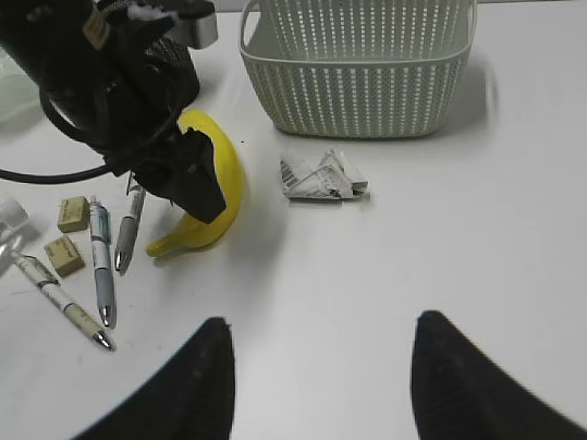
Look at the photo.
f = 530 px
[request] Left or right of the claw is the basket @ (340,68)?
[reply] Should be right.
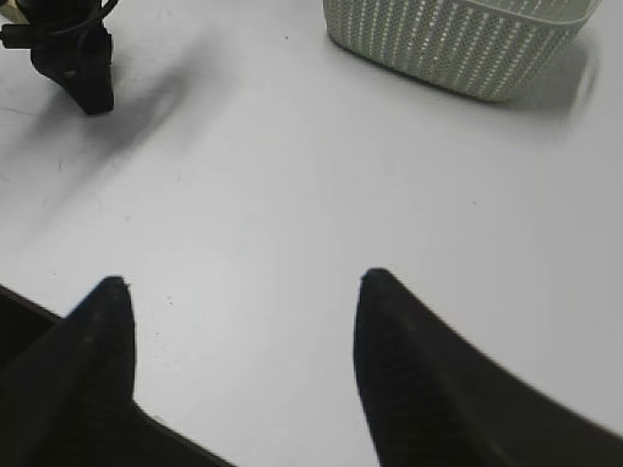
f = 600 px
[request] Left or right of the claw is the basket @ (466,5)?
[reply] Should be right.
